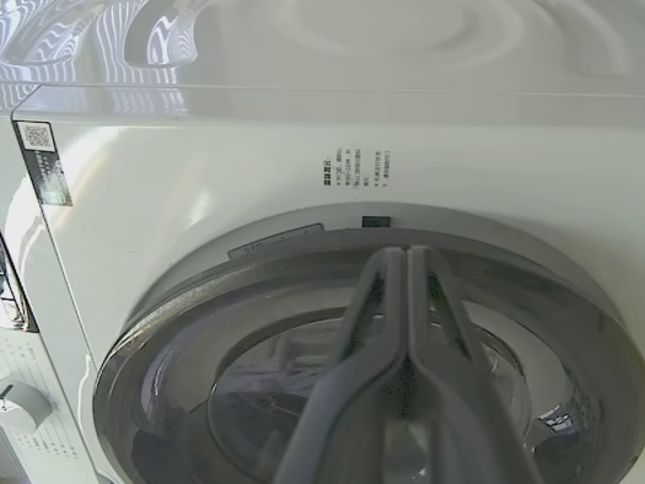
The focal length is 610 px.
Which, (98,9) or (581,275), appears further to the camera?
(98,9)

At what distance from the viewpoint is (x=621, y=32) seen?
18.89 inches

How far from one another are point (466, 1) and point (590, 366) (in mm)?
350

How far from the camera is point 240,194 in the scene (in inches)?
16.16

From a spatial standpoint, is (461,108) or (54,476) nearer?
(461,108)

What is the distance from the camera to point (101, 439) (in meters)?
0.47

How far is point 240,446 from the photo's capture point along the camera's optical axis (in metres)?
0.54

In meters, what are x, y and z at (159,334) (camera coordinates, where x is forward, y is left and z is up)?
(0.426, 0.107, -0.061)

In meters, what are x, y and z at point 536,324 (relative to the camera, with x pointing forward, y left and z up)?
(0.401, -0.145, -0.057)

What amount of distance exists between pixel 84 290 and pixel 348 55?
0.869 feet

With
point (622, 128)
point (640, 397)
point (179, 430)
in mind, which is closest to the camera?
point (622, 128)

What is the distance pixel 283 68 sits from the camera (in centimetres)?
43.6

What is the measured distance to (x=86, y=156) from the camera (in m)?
0.40

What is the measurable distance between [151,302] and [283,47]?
0.21 m

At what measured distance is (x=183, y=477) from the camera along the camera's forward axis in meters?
0.52

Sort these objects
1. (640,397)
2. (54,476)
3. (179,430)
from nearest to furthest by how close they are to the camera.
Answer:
(640,397), (179,430), (54,476)

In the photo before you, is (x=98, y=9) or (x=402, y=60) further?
(x=98, y=9)

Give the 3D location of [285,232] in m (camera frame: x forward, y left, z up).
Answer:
(0.409, 0.023, 0.006)

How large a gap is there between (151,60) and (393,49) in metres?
0.18

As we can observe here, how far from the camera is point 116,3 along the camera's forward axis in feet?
1.83

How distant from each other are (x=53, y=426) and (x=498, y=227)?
0.43m

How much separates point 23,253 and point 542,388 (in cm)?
40.5

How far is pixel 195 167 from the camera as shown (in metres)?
0.40
